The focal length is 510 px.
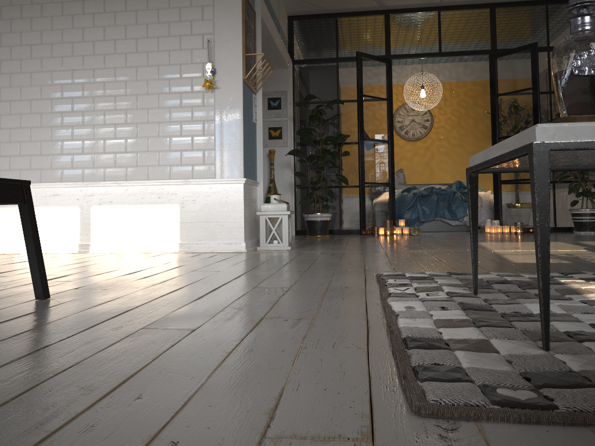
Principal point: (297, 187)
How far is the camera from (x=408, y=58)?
6811mm

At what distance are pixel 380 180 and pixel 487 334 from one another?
5.42 m

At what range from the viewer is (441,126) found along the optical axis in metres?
9.33

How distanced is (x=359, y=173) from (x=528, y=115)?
2168mm

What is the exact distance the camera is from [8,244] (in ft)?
14.5

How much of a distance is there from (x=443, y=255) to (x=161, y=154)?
7.75 feet

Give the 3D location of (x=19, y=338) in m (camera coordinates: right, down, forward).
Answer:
(-0.74, 0.40, 1.36)

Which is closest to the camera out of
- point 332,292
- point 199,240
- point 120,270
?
point 332,292

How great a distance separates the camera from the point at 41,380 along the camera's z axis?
39.7 inches

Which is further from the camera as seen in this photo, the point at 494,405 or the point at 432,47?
the point at 432,47

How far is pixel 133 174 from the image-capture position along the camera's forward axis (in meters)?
4.27

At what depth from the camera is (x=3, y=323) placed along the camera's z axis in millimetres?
1558

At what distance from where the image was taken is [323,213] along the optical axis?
20.0 ft

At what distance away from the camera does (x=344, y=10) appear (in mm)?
6894

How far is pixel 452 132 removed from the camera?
931cm

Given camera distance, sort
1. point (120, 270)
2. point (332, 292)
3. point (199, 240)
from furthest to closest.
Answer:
point (199, 240) → point (120, 270) → point (332, 292)

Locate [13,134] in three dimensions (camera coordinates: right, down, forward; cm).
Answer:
(-244, -46, 442)

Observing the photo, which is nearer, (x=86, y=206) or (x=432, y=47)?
(x=86, y=206)

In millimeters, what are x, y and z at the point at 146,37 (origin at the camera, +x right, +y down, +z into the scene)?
(-1265, -1263, 4312)

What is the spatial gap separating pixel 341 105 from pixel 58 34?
3.64m

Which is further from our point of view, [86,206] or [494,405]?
[86,206]

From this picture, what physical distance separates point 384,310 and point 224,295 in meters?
0.70

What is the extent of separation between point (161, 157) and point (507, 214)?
442 cm
